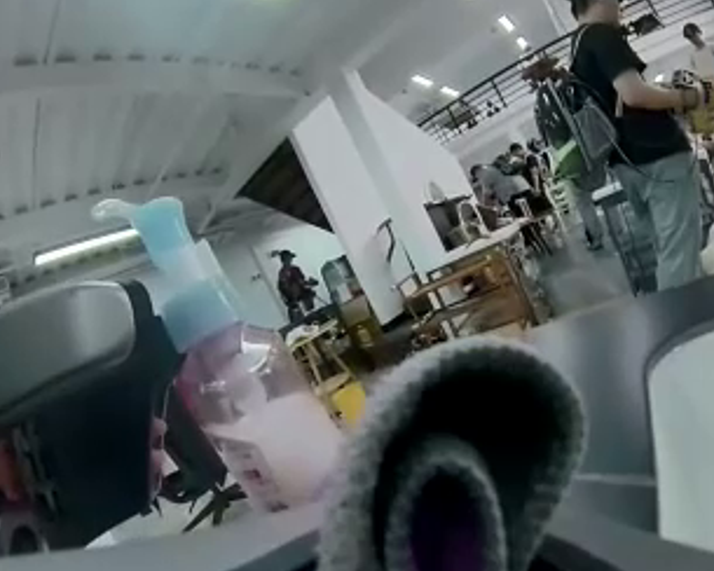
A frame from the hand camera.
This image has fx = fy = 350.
The surface at (200, 47) — depth (feet)? Round it.
8
The surface at (403, 179) — depth (feet)? Round it.
10
The surface at (324, 127) — depth (feet)? Round it.
13
The surface at (176, 427) — depth (feet)? Round it.
6
The surface at (396, 298) — depth (feet)? Round it.
13
Which one is farther, camera-wise: the surface at (630, 375) or the surface at (663, 530)?
surface at (630, 375)
